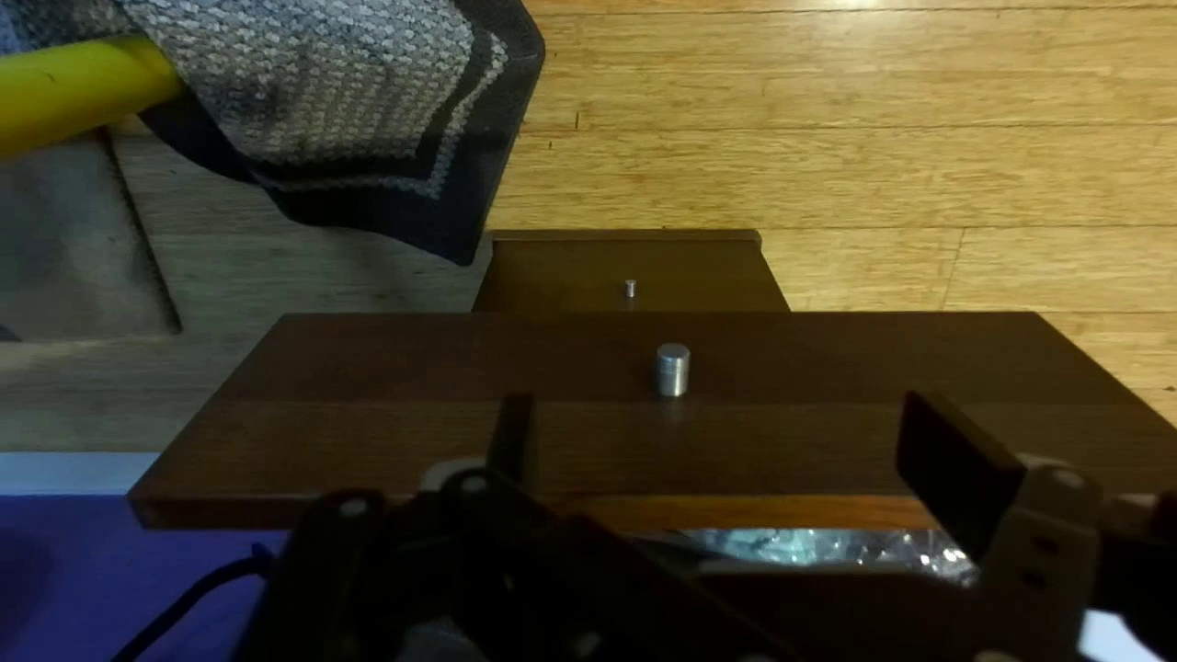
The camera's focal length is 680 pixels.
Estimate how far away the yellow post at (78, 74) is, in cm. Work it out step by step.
Physical size ~ 7.2 cm
Edge pixels: (70, 44), (93, 129)
Size in the image = sqrt((93 - 70)**2 + (129 - 44)**2) = 88 px
Distance = focal length * physical size / size in the image = 680 * 7.2 / 88 = 55.6 cm
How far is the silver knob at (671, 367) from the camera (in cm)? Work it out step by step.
Physical size ~ 2.1 cm
Edge pixels: (670, 398), (673, 343)
Size in the image = sqrt((673 - 670)**2 + (398 - 343)**2) = 55 px
Distance = focal length * physical size / size in the image = 680 * 2.1 / 55 = 26.0 cm
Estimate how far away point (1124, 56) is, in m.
0.766
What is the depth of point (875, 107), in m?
0.795
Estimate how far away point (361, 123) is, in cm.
77.0
